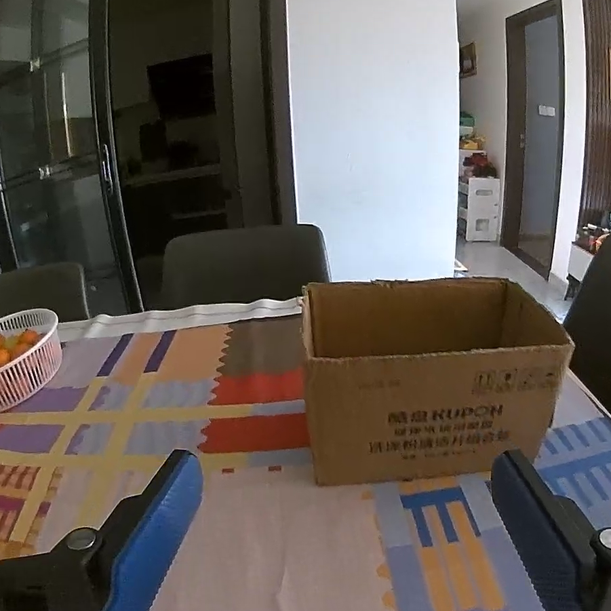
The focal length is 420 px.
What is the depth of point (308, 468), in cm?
41.0
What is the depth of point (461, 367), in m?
0.32
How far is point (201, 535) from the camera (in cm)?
33.4
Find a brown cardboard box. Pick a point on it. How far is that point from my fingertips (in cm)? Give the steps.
Where the fingertips would meet: at (345, 451), depth ≈ 13.1 cm
Brown cardboard box: at (432, 378), depth ≈ 32.2 cm
Forward = object depth − fingertip depth = 32.2 − 13.1 = 19.1 cm
Right of the fingertips ≈ 6.8 cm
Down from the fingertips ≈ -0.6 cm
Total distance = √(forward² + right² + down²) = √(19.1² + 6.8² + (-0.6)²) = 20.3 cm
